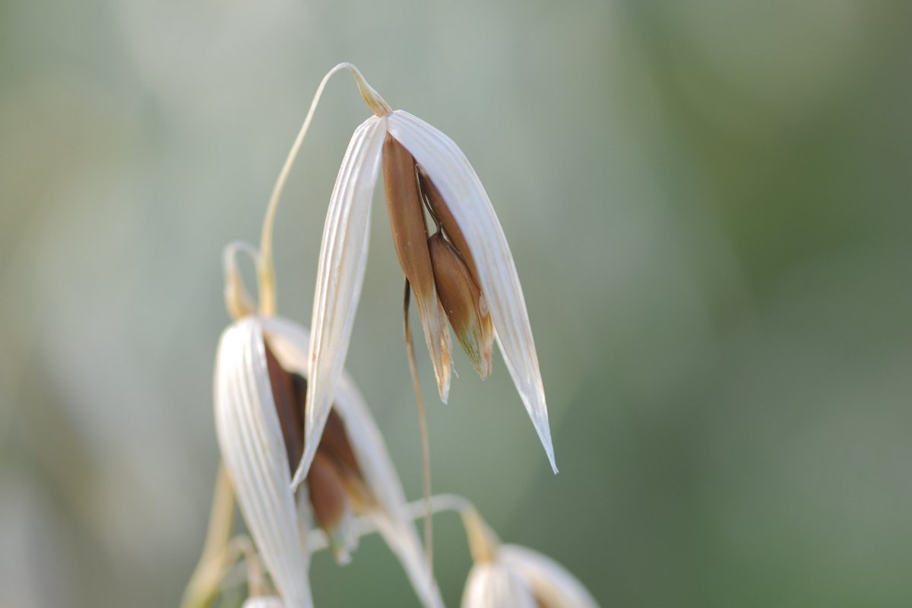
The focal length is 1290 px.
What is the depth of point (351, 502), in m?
0.099
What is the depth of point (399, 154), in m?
0.083
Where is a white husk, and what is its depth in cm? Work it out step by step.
Pixel: (339, 277)
Opposite edges: (296, 485), (369, 118)
Span in the image = √((369 - 296)² + (485 - 118)²) = 374 px
Actual span ≈ 2.3 cm
Distance = focal length × actual span / span in the image = 1290 × 2.3 / 374 = 7.9 cm
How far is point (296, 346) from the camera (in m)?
0.094
